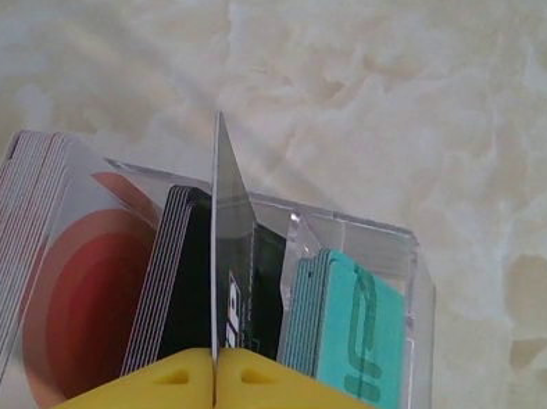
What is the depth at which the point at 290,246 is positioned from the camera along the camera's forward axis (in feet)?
0.476

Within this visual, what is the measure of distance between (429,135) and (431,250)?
0.153 feet

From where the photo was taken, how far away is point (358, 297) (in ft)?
0.497

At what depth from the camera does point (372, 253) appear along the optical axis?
15.6 cm

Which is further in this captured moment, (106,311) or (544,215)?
(544,215)

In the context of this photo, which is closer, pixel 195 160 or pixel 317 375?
pixel 317 375

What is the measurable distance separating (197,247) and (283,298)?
0.026m

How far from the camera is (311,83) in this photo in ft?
0.740

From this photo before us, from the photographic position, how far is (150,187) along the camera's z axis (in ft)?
0.469

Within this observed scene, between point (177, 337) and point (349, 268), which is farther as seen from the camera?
point (349, 268)

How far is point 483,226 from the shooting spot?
0.204 metres

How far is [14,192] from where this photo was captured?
117 millimetres

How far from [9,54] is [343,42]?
14.6 centimetres

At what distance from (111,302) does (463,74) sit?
0.172 meters

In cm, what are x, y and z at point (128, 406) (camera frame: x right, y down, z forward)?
(-1.9, 2.7, 7.1)

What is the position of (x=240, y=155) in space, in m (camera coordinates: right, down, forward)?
(-0.013, -0.019, 0.212)

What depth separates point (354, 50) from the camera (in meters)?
0.232
